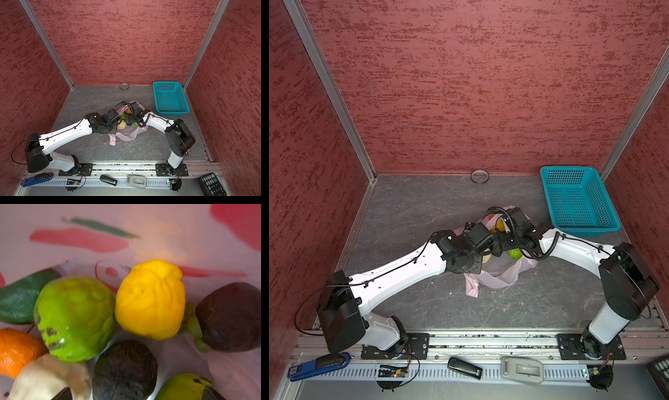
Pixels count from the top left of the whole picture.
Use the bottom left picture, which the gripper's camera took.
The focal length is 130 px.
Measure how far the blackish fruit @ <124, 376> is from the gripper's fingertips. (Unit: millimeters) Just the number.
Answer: 20
